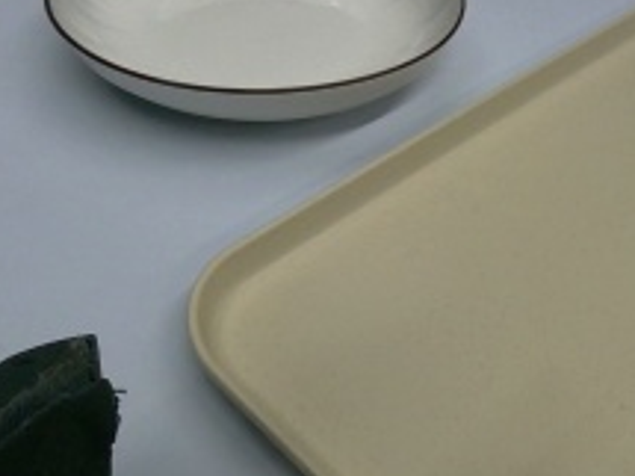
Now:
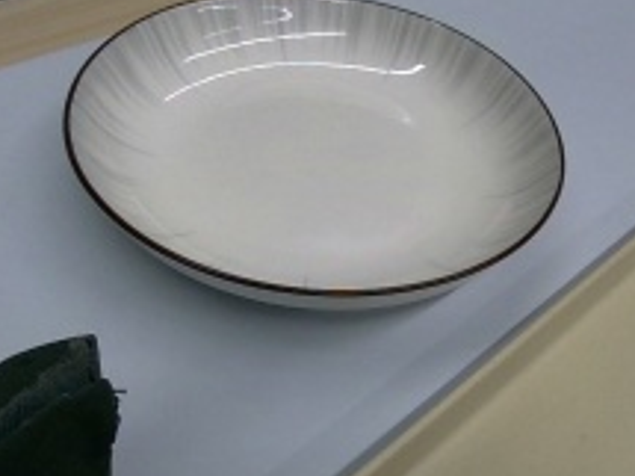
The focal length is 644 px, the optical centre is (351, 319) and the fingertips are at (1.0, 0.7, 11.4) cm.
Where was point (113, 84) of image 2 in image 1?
out of view
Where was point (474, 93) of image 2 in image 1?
out of view
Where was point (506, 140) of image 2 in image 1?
[425, 7]
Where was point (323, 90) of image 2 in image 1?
out of view
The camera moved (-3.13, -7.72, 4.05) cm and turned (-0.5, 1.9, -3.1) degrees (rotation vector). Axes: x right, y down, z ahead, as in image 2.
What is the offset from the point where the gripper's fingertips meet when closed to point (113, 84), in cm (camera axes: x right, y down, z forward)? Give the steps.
Same point in image 1: out of view, so can't triangulate
Depth by eye ≈ 24.7 cm
Right of the camera = (x - centre x) × depth / focal length = (113 - 351) × 24.7 / 644 = -9.1 cm
Down from the camera = (y - centre y) × depth / focal length = (84 - 319) × 24.7 / 644 = -9.0 cm
From the fingertips = (right, down, depth) - fingertips = (-9.1, -9.0, 24.7) - (1.0, 0.7, 11.4) = (-10.1, -9.7, 13.3) cm
Between the fingers? no
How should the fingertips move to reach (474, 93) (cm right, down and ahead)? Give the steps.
Same point in image 1: out of view, so can't triangulate
Depth by eye ≈ 28.1 cm
Right of the camera = (x - centre x) × depth / focal length = (474 - 351) × 28.1 / 644 = 5.4 cm
Down from the camera = (y - centre y) × depth / focal length = (93 - 319) × 28.1 / 644 = -9.9 cm
From the fingertips = (right, down, depth) - fingertips = (5.4, -9.9, 28.1) - (1.0, 0.7, 11.4) = (4.4, -10.6, 16.7) cm
Between the fingers? no
